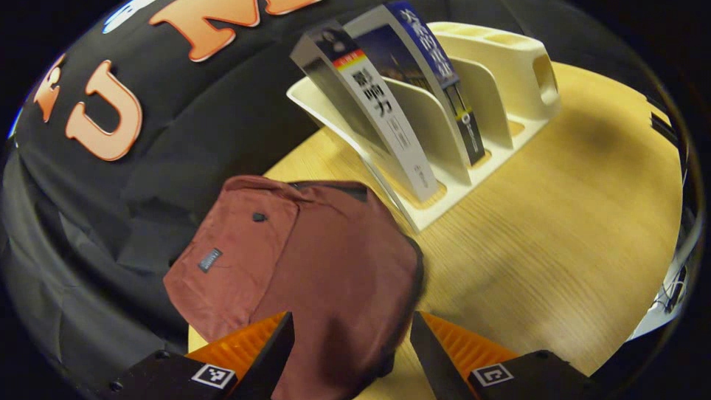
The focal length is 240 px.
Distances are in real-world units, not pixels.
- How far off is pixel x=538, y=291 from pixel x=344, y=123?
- approximately 359mm
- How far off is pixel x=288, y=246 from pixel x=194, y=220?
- approximately 550mm
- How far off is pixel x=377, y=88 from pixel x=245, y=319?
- approximately 341mm
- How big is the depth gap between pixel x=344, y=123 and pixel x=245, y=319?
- approximately 112mm
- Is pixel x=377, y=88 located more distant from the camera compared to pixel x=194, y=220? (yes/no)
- no
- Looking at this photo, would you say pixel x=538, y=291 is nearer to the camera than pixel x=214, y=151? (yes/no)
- yes
